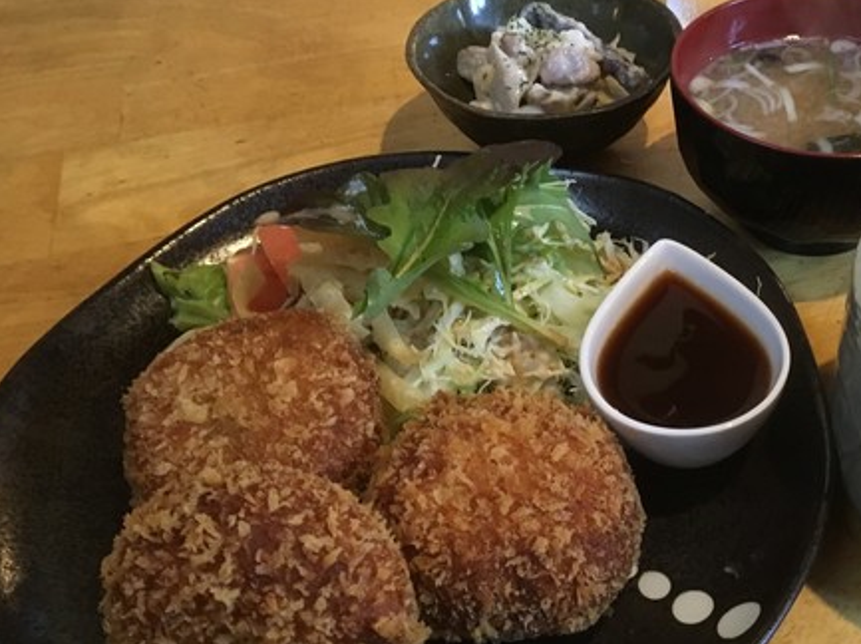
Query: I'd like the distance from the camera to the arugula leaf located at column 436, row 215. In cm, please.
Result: About 54.9 centimetres.
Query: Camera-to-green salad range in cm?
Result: About 55.7 centimetres.
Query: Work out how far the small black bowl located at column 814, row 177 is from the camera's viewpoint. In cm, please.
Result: About 54.5 centimetres.
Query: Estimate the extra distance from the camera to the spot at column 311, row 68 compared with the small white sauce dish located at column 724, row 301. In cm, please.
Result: About 15.6 centimetres.
